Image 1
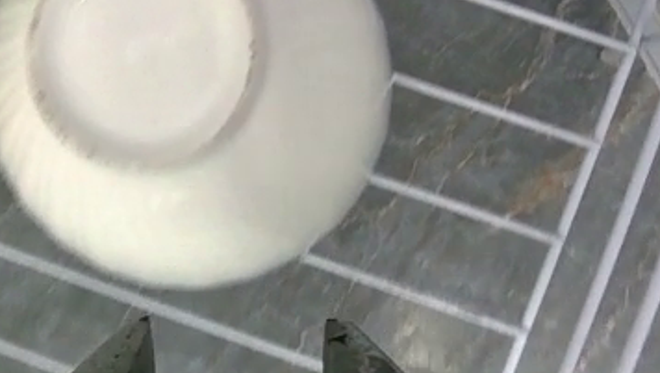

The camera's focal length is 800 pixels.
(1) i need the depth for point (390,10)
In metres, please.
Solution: 0.274
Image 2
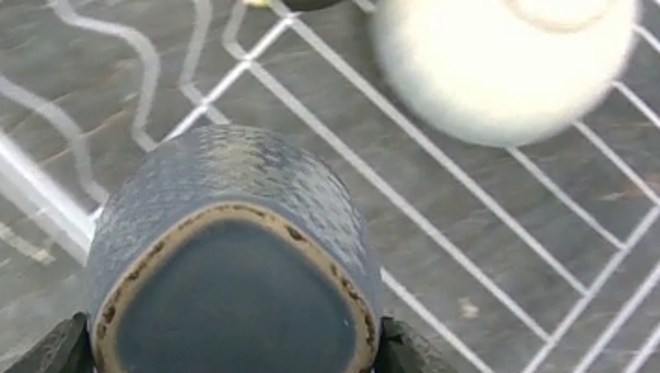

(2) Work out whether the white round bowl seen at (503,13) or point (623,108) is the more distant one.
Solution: point (623,108)
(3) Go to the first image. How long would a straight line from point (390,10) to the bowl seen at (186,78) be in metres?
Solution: 0.111
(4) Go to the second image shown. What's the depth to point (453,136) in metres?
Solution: 0.381
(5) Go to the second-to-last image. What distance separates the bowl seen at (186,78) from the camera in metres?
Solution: 0.182
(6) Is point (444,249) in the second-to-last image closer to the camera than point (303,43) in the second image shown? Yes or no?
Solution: Yes.
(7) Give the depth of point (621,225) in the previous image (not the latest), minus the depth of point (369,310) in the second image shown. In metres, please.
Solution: 0.102
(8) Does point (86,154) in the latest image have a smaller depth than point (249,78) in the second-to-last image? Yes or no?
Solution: No.
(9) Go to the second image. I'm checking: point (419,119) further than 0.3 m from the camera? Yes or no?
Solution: Yes.
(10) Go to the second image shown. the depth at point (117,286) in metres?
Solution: 0.126
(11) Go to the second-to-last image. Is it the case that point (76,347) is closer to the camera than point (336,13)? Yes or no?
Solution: No.
